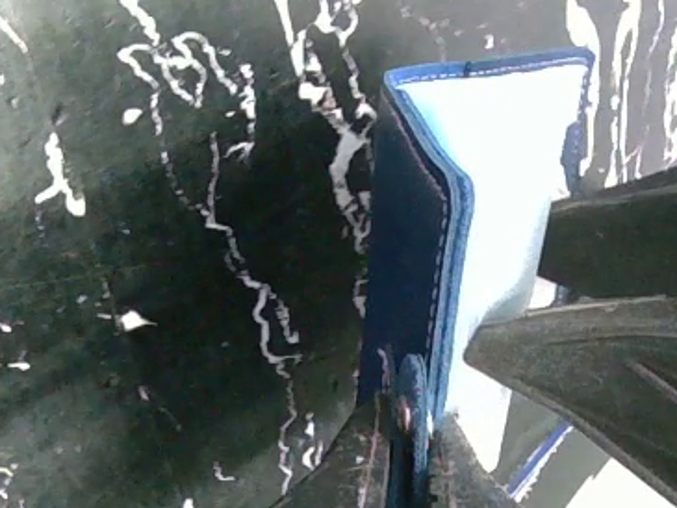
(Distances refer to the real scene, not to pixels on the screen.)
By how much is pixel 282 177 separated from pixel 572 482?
0.941 feet

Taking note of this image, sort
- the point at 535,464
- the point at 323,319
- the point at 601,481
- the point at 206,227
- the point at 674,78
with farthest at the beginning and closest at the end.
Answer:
1. the point at 601,481
2. the point at 674,78
3. the point at 535,464
4. the point at 323,319
5. the point at 206,227

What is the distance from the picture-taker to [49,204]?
15.7 cm

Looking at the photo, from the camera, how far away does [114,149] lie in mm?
165

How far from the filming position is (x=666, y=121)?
39.7 cm

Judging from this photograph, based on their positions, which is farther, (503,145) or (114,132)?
(503,145)

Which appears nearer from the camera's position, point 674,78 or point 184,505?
point 184,505

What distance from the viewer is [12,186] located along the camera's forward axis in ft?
0.495

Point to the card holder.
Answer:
(412, 240)

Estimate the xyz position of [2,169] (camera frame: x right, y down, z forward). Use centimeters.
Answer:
(-5.8, -1.4, 14.9)

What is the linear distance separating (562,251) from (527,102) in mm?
41

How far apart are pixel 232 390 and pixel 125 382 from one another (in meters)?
0.033

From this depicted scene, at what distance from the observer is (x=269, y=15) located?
18.8 cm

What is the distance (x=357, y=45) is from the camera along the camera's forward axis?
0.212 meters

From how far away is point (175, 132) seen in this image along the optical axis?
0.175 m

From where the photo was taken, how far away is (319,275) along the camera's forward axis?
22.0 centimetres

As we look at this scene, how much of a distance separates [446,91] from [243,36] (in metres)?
0.046

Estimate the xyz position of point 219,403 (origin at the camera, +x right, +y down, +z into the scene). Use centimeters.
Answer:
(-2.9, 3.7, 20.1)
